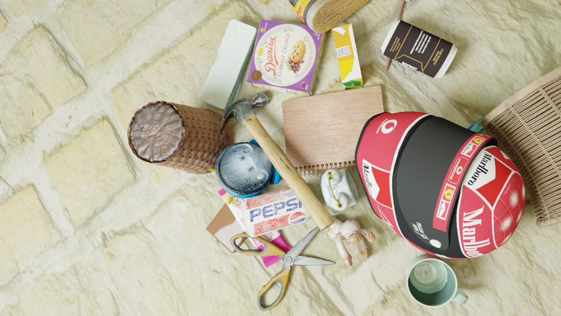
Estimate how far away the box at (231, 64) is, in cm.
90.5
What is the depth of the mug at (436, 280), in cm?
73.3
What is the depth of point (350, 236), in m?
0.763
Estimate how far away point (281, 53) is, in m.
0.855
